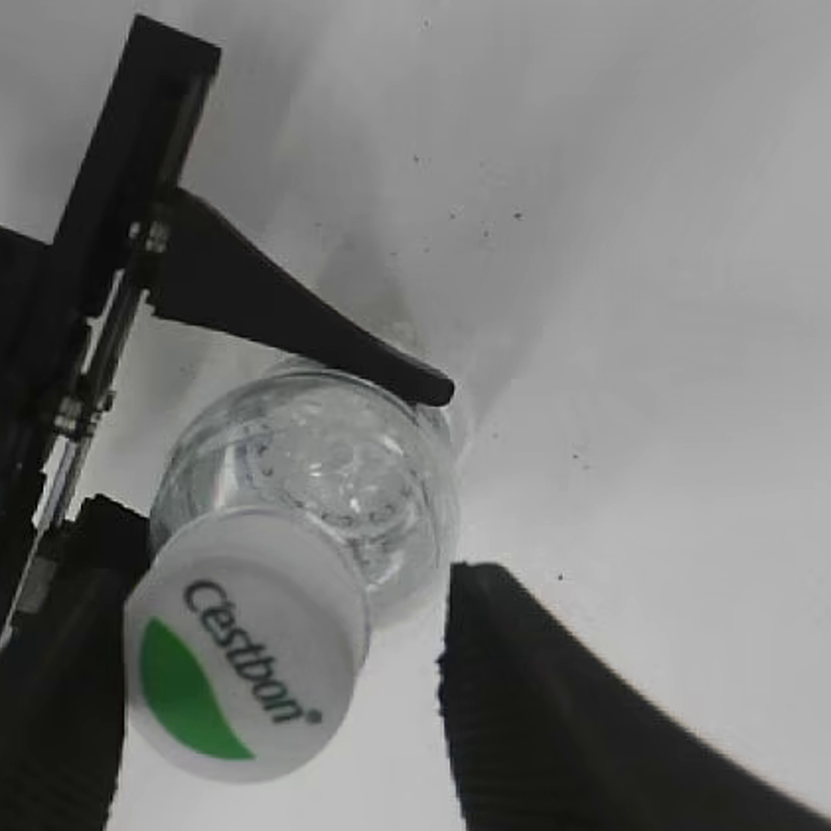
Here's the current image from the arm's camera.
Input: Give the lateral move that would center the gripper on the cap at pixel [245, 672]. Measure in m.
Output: 0.005 left
